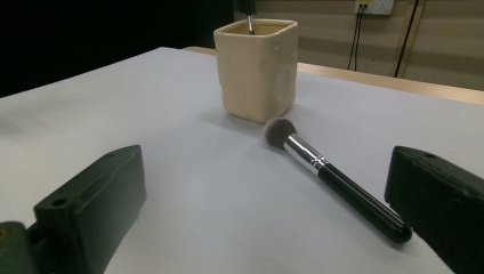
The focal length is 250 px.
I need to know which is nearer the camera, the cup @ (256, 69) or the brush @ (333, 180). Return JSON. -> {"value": "brush"}
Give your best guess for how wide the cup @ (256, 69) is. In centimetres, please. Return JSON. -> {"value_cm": 10}
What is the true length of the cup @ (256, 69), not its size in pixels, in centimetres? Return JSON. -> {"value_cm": 14}
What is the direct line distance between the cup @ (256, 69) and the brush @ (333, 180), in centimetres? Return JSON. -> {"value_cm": 14}
